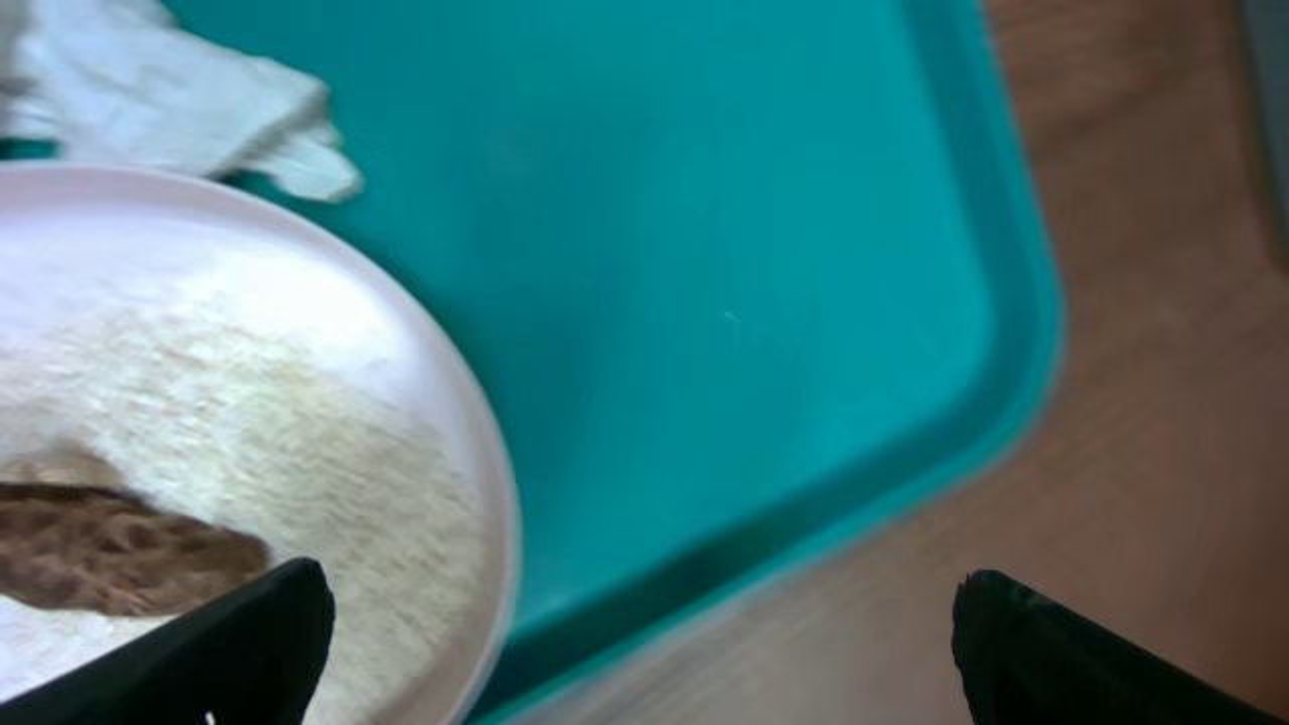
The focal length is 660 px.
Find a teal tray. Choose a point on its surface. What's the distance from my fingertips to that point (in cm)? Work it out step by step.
Where the fingertips would meet: pixel (641, 596), depth: about 9.5 cm
Teal tray: pixel (695, 210), depth: about 19.8 cm
Ahead = object depth - fingertip depth = 19.8 - 9.5 = 10.3 cm
Right of the fingertips: about 1.5 cm
Down from the fingertips: about -8.0 cm
Total distance = sqrt(ahead^2 + right^2 + down^2) = sqrt(10.3^2 + 1.5^2 + (-8.0)^2) = 13.1 cm
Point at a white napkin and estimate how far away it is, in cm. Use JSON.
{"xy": [150, 99], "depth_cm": 14.7}
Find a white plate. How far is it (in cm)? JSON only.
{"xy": [91, 210], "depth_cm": 14.9}
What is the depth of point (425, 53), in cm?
17.6
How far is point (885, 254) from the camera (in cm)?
21.2
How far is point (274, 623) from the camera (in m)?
0.08
